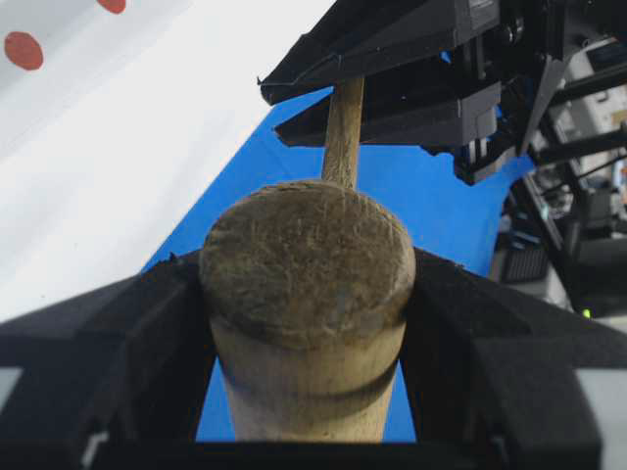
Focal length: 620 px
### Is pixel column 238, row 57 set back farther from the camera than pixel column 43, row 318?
yes

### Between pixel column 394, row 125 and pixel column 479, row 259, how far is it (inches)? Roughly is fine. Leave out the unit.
16

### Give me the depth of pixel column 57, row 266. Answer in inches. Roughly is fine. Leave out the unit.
11

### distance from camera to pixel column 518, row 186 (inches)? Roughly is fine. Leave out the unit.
30

